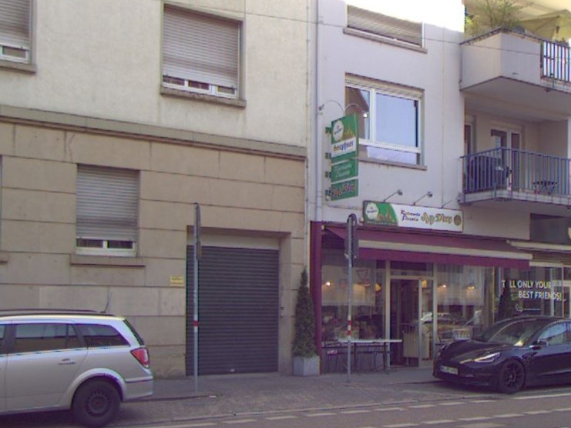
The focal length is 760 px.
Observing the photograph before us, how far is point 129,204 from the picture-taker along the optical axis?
1503 centimetres

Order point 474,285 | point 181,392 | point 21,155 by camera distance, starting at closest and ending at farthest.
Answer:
point 181,392, point 21,155, point 474,285

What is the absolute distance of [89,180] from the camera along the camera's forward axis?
14.7 m

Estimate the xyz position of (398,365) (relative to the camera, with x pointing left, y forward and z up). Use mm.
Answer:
(-2634, 17276, -3379)

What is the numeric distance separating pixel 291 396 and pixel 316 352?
370cm

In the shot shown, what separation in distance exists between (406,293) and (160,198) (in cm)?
1010

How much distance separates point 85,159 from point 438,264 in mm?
9429

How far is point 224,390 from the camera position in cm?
1306

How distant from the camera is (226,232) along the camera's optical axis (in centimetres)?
1616

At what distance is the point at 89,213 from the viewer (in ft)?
48.0

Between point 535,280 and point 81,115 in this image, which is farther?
point 535,280

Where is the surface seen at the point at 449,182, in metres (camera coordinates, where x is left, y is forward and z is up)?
(-4.13, 18.95, 0.76)

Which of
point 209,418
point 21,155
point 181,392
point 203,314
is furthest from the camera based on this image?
point 203,314

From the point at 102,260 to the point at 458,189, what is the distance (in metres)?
9.01

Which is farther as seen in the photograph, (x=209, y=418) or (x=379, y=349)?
(x=379, y=349)

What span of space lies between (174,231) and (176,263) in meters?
0.62

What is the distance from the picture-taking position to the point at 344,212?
15.2 m

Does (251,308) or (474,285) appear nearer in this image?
(251,308)

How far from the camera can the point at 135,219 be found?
48.7 feet

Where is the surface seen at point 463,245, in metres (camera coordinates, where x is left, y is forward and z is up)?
(-4.25, 17.88, -0.71)

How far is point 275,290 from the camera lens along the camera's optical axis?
16.6m

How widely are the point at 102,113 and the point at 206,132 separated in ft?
6.67

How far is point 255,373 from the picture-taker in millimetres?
15167
